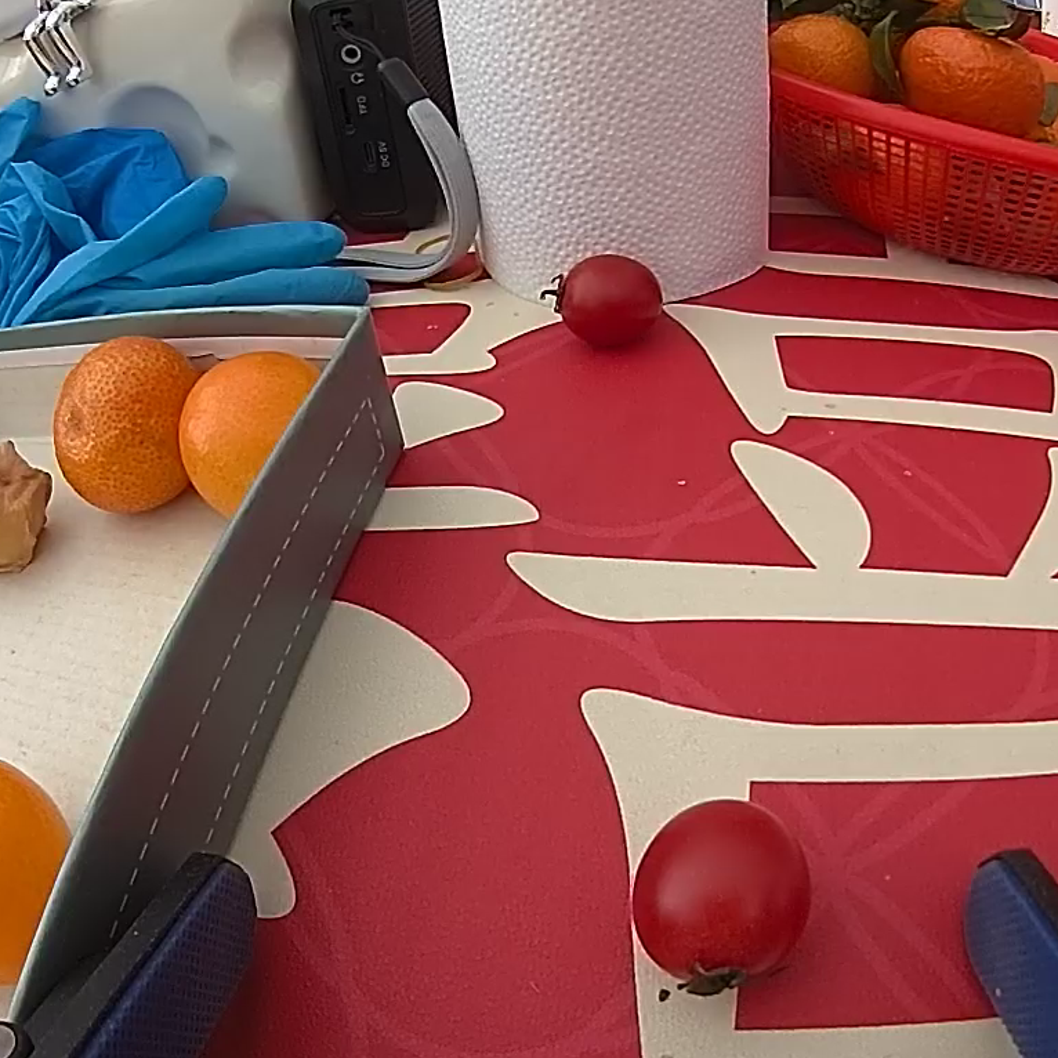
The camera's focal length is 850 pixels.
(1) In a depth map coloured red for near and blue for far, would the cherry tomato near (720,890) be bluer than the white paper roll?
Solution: No
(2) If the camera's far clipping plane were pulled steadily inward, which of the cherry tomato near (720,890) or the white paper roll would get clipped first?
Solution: The white paper roll
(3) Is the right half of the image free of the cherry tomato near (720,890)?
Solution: No
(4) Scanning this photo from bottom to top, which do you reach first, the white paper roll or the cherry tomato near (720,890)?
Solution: The cherry tomato
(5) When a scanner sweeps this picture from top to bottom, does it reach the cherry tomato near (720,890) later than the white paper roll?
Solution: Yes
